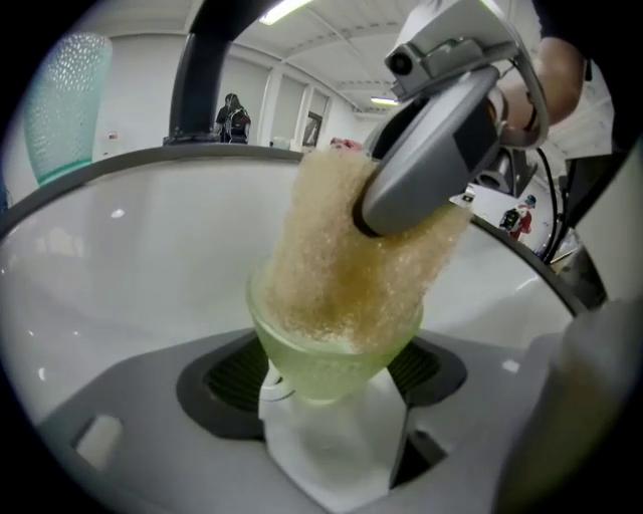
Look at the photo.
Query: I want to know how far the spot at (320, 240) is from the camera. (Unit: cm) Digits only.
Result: 8.2
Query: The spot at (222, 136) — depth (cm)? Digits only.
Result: 157.0
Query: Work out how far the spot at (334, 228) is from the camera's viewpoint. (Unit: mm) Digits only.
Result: 81
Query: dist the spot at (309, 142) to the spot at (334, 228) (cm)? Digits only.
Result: 473.6
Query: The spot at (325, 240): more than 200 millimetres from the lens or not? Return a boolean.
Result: false
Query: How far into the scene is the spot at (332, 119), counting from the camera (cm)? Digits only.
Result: 333.9
